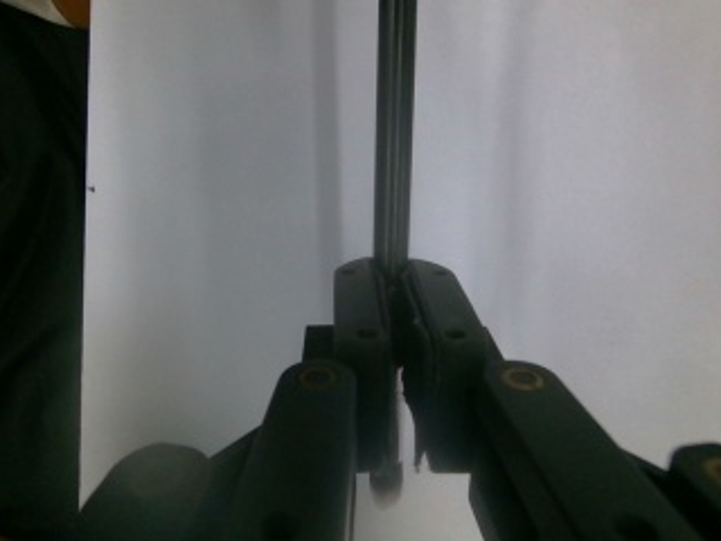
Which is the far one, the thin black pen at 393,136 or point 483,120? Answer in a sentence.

Between the thin black pen at 393,136 and point 483,120, the more distant from the lens is point 483,120.

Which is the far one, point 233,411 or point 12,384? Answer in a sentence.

Between point 233,411 and point 12,384, the more distant from the lens is point 12,384.

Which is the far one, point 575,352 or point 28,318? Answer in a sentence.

Between point 575,352 and point 28,318, the more distant from the lens is point 28,318.

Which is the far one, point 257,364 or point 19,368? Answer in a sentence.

Between point 257,364 and point 19,368, the more distant from the lens is point 19,368.

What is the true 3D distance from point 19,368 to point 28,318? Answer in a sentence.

In the real scene, point 19,368 and point 28,318 are separated by 2.2 cm, point to point.

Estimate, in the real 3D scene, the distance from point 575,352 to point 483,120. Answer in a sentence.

Measured point to point, point 575,352 and point 483,120 are 8.3 cm apart.

